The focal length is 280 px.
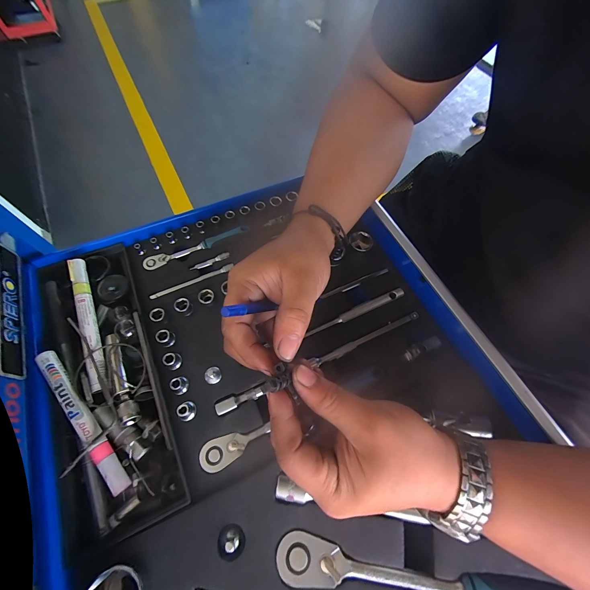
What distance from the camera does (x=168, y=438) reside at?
0.25m

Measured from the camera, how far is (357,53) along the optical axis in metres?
0.30

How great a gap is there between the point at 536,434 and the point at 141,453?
0.35m

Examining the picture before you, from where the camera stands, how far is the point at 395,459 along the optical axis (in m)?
0.16

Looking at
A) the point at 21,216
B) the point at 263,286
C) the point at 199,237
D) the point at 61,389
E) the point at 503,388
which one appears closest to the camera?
the point at 263,286

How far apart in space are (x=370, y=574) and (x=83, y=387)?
284mm

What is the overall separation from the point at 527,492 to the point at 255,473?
0.19 meters

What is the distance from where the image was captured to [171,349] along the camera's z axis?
0.940ft

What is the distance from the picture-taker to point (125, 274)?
0.31 meters

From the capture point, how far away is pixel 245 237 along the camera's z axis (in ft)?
1.14

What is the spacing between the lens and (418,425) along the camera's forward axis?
181 mm

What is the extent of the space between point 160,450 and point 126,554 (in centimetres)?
7.1

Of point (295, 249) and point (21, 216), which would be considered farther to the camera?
point (21, 216)

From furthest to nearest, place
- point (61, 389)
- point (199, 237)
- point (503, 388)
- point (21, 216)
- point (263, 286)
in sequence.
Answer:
point (21, 216) > point (199, 237) > point (503, 388) > point (61, 389) > point (263, 286)

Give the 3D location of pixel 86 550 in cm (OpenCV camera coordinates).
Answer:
(-15.7, 19.3, 20.8)

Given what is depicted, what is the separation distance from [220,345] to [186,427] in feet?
0.27

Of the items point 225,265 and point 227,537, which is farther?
point 225,265

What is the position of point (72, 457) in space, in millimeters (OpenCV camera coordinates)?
(-182, 132, 225)

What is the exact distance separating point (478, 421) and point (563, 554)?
0.371 feet

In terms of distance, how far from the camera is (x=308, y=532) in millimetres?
222

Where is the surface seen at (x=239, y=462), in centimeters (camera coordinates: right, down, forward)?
(-4.9, 14.7, 24.3)

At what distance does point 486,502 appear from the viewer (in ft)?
0.55
